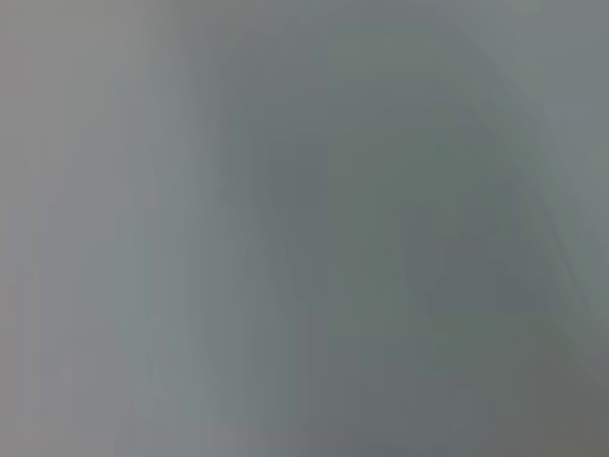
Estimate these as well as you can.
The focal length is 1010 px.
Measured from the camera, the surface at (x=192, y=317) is 26.3 centimeters away.
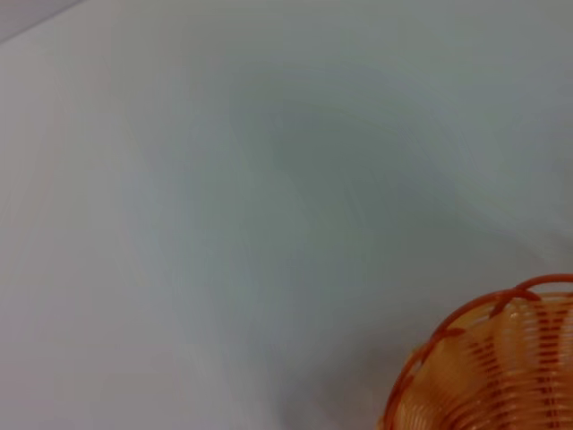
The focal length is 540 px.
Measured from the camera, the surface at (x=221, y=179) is 25.9 centimeters away.
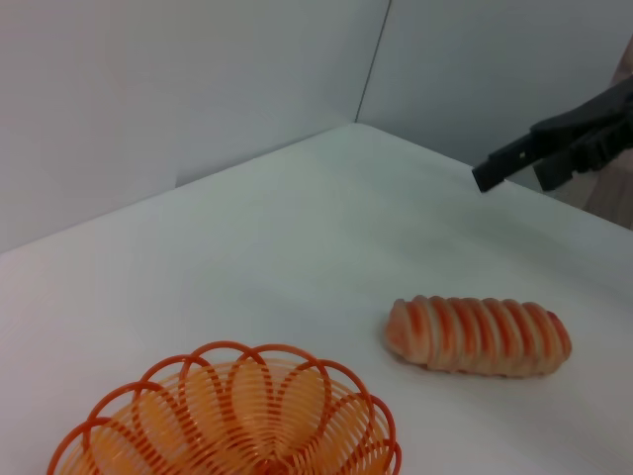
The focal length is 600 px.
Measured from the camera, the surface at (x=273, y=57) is 59.9 centimeters away.
